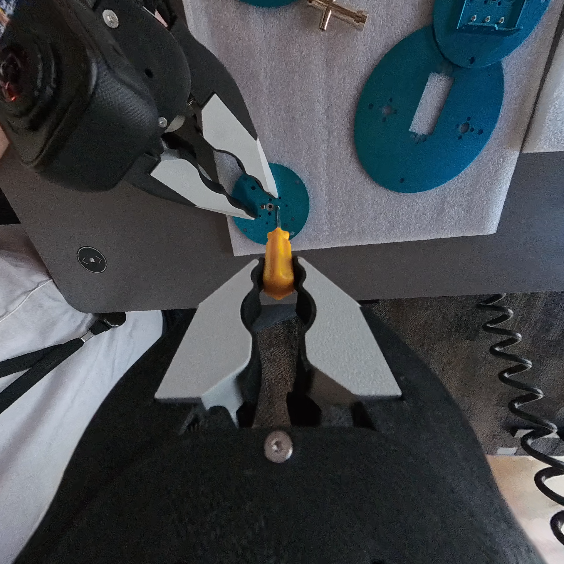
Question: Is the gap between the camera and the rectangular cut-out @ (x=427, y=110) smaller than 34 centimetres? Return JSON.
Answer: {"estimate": true}

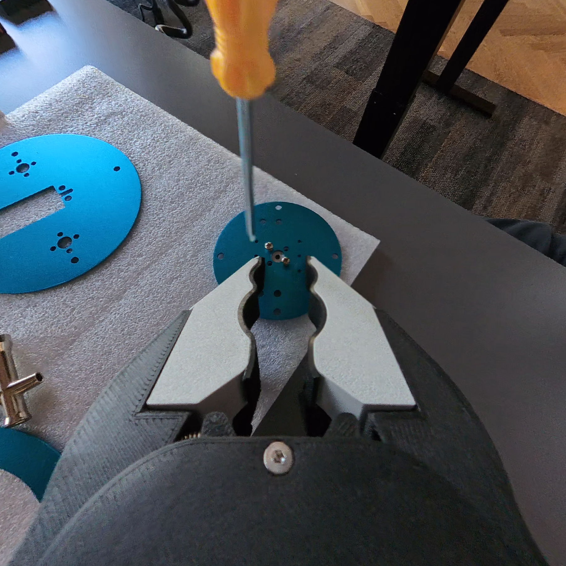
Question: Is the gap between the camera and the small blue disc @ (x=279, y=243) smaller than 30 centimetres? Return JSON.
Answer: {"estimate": true}

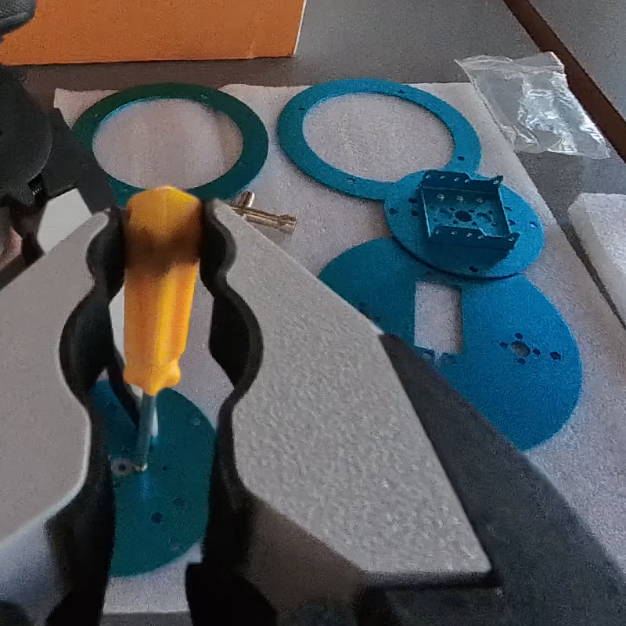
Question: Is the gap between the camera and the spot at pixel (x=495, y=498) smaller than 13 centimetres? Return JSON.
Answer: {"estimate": true}

